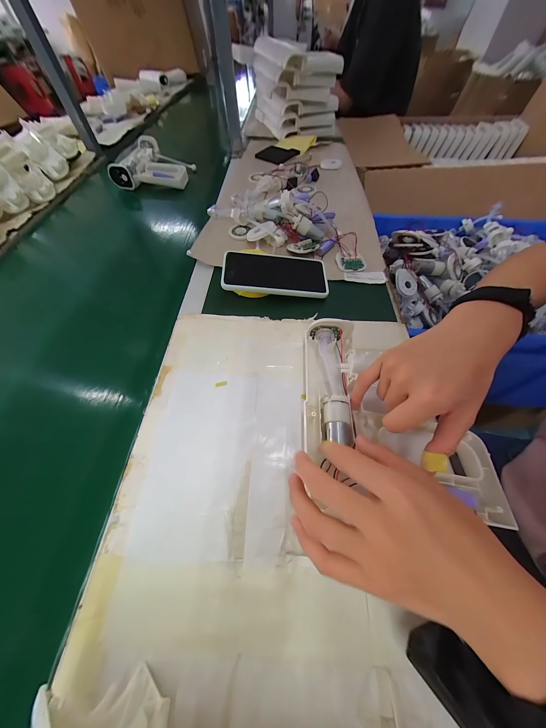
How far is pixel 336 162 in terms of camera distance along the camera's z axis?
63.1cm

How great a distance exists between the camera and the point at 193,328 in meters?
0.337

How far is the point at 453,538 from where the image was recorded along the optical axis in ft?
0.425

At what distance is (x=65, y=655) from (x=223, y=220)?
23.57 inches

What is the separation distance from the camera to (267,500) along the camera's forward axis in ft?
0.736

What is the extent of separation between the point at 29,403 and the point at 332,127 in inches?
48.57

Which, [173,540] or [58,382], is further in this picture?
[58,382]

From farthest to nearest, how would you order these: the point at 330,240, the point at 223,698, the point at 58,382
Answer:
the point at 58,382
the point at 330,240
the point at 223,698

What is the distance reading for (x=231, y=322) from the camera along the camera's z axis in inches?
13.58

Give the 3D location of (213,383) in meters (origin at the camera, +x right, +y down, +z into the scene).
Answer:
(-0.074, 0.024, 0.290)

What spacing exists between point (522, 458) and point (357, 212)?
57.6cm

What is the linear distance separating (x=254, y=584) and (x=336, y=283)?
0.401m

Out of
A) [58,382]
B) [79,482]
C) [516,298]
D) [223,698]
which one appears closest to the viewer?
[223,698]

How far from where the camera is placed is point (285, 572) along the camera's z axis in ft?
0.643

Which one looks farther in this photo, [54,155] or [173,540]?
[54,155]

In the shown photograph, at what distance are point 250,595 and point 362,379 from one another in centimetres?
21.0

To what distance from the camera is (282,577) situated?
194mm

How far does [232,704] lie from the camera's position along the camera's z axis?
0.158 metres

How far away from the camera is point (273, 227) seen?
0.426m

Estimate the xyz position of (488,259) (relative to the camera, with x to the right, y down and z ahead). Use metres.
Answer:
(0.451, -0.218, 0.485)

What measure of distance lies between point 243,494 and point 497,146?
1.348 m

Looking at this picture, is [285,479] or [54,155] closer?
[285,479]

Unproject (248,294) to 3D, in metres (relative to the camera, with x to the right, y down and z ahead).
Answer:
(-0.039, -0.109, 0.364)
